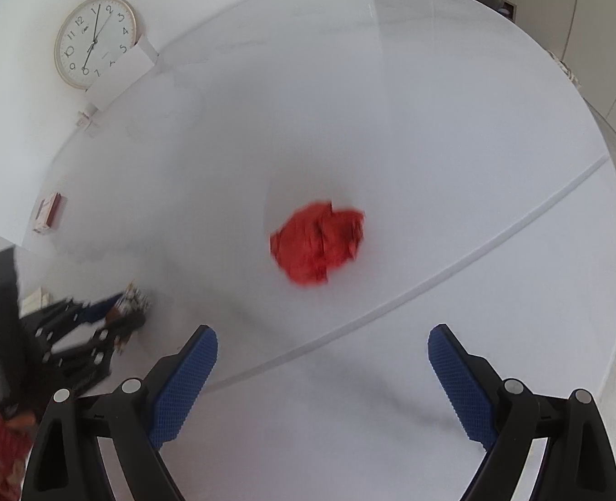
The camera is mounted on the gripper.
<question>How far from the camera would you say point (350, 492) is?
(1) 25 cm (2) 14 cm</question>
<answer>(2) 14 cm</answer>
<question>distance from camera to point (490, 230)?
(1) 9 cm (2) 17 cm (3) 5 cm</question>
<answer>(2) 17 cm</answer>
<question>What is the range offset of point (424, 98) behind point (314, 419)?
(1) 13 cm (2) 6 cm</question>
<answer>(2) 6 cm</answer>
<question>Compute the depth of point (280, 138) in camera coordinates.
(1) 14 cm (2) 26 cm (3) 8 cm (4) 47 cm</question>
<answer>(2) 26 cm</answer>
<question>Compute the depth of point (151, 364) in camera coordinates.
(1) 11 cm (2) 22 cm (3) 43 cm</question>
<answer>(2) 22 cm</answer>
